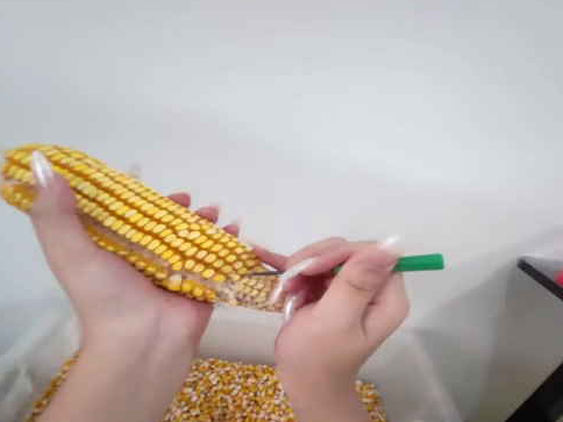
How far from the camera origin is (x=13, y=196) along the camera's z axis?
0.198 meters

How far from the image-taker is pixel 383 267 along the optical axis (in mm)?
157

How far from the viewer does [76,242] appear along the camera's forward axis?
177 millimetres

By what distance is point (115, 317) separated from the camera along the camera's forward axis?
0.563 ft

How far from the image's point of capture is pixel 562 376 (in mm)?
425

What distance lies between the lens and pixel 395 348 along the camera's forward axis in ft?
1.820

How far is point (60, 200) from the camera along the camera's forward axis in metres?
0.179
